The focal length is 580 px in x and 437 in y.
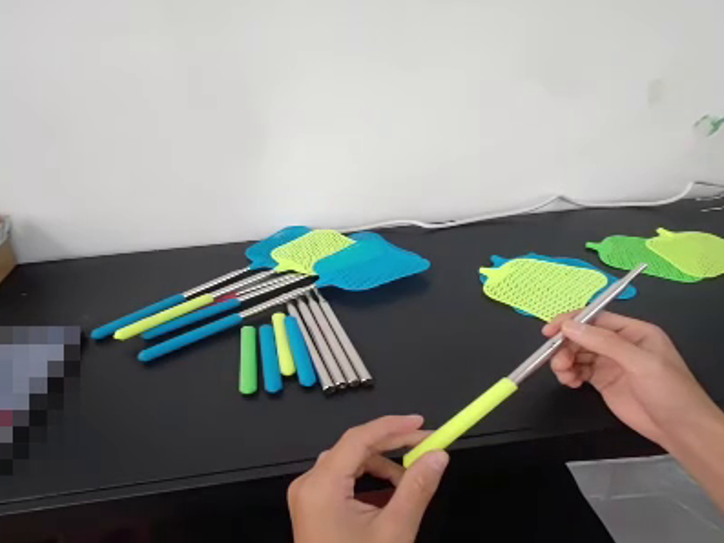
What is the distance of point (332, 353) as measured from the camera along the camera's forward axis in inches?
19.26

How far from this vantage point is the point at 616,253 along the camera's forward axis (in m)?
0.622

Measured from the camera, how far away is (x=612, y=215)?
72.7cm

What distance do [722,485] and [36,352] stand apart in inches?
20.94

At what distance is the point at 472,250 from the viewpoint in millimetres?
648

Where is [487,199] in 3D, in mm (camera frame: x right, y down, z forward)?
(158, -121, 713)

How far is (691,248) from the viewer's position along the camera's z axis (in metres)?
0.624

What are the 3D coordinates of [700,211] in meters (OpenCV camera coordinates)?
(0.437, -0.105, 0.730)

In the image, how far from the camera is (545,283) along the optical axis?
0.569 meters

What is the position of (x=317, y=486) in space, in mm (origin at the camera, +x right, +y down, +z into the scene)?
(-23, 154, 330)

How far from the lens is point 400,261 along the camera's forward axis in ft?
2.006

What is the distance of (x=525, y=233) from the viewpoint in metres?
0.689

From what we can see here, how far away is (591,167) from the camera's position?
71.0 centimetres
